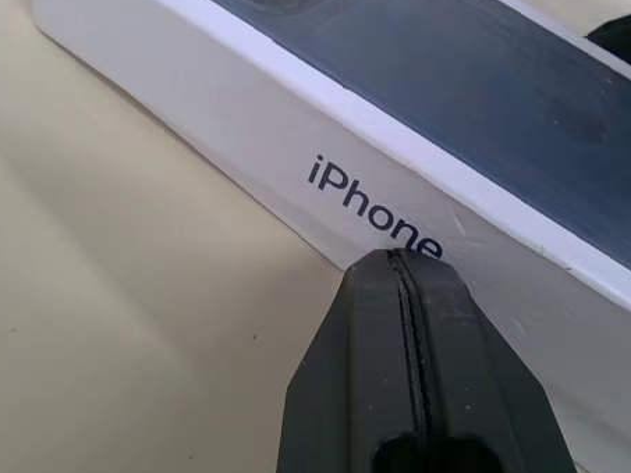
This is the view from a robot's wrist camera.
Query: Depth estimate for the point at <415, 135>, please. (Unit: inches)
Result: 3.7
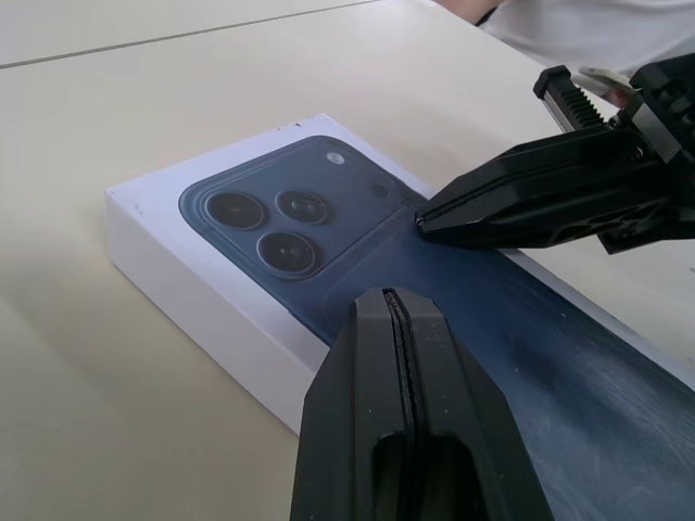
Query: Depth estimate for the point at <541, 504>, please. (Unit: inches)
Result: 2.1
